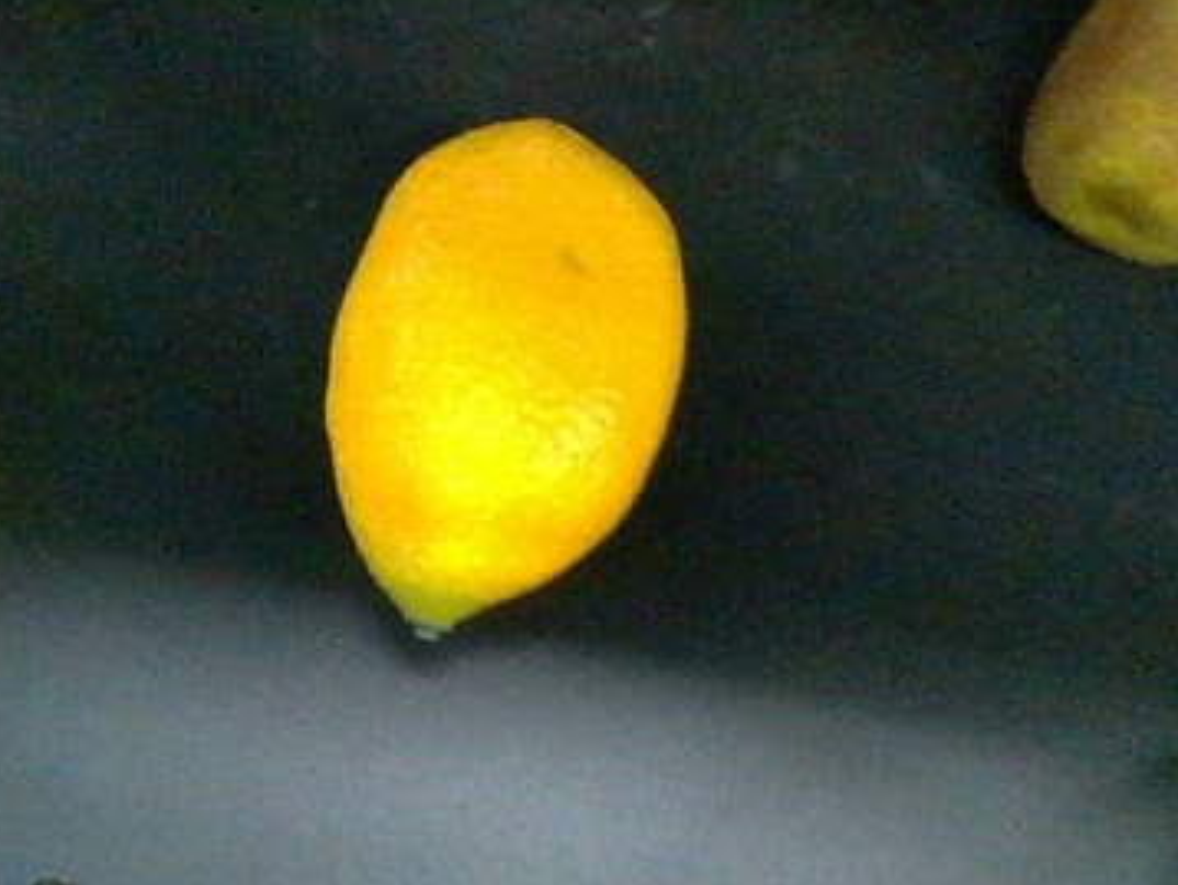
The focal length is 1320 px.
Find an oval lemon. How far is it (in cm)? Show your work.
Pixel: (505, 366)
Edge pixels: (398, 611), (598, 146)
Apparent span = sqrt((598 - 398)^2 + (611 - 146)^2) = 506 px
Physical span: about 8.6 cm
Depth = focal length * physical span / apparent span = 1320 * 8.6 / 506 = 22.4 cm
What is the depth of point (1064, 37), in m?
0.28
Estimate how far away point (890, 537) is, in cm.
26.4
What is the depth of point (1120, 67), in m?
0.24
